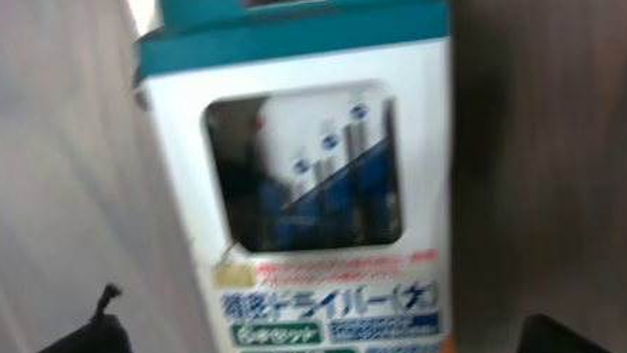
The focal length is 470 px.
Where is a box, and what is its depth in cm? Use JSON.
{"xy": [297, 102], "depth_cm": 11.7}
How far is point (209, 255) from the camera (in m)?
0.134
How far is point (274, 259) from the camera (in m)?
0.131
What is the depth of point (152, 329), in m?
0.204
